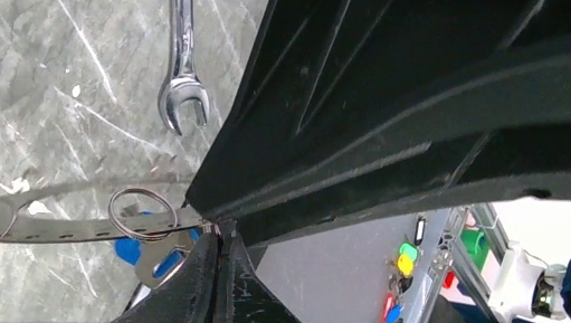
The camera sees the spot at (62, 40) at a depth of 13.0 inches.
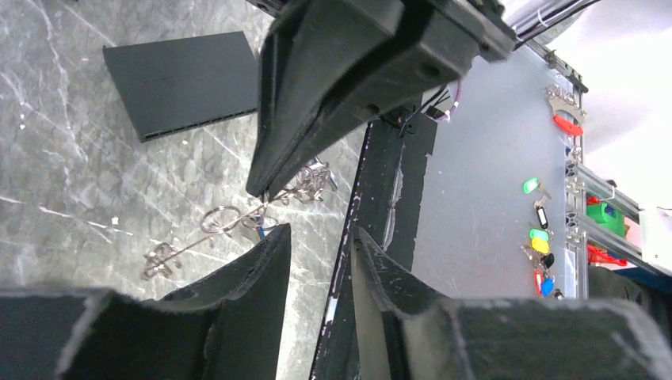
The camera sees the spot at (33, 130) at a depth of 13.0 inches.
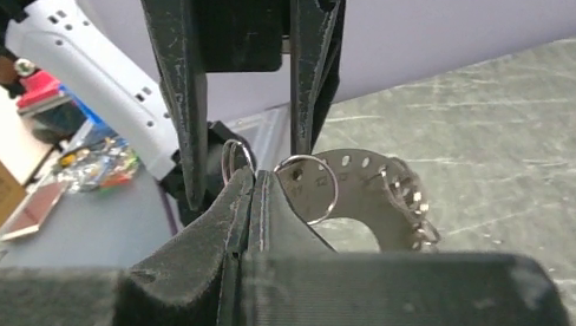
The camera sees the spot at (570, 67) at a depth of 23.3 inches.
